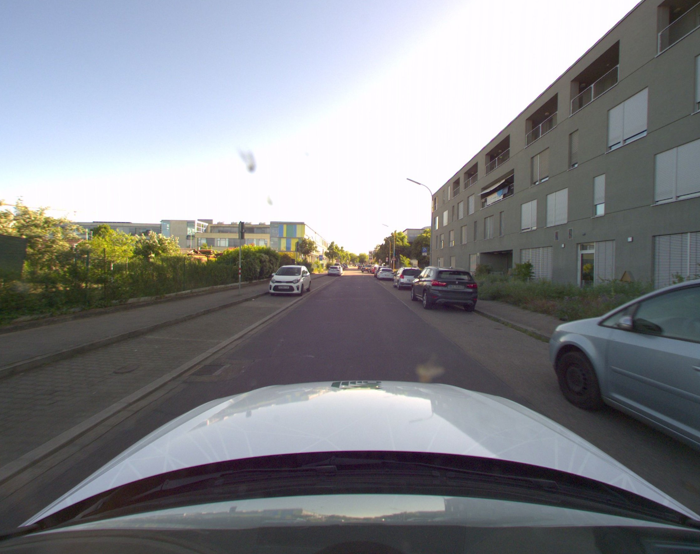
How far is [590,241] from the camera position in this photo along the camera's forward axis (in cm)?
1877

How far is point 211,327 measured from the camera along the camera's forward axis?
7609mm

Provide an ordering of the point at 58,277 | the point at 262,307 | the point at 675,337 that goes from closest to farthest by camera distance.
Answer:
1. the point at 675,337
2. the point at 58,277
3. the point at 262,307

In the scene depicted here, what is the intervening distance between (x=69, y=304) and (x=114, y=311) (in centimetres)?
95

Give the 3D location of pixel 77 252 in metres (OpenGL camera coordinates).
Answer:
(-7.79, 0.70, -8.76)

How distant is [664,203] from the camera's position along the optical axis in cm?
1414

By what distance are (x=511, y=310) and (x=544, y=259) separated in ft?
52.6

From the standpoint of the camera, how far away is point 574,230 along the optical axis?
20.1 meters

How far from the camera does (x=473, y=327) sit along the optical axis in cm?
825

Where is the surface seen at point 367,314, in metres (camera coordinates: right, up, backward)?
(0.55, -1.18, -9.81)

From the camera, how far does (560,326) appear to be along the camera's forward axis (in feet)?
12.9

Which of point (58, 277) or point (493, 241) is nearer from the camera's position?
point (58, 277)

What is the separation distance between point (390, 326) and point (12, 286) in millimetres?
7880

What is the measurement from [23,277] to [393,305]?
10.3 meters

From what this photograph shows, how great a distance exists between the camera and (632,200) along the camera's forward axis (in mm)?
15844

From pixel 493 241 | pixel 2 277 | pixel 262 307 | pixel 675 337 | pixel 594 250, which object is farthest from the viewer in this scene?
pixel 493 241

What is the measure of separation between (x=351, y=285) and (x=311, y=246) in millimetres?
45218

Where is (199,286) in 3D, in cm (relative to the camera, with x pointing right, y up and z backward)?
(-655, -41, -1333)

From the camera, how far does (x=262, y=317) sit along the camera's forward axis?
9191 mm

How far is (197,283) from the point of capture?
44.2ft

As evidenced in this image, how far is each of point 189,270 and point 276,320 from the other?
5.87 metres

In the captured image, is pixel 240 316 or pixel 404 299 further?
pixel 404 299
